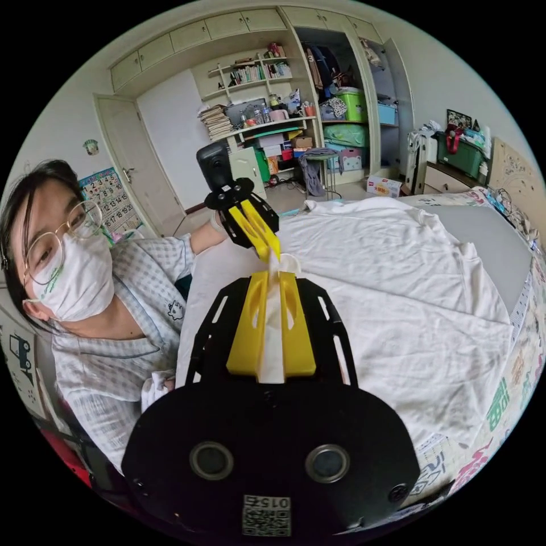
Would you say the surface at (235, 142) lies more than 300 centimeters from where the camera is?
no

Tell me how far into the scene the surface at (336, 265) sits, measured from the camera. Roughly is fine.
35 centimeters

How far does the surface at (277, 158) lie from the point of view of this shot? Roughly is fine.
223 centimeters

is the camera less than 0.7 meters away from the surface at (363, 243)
yes

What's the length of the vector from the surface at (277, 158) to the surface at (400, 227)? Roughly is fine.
259 centimeters

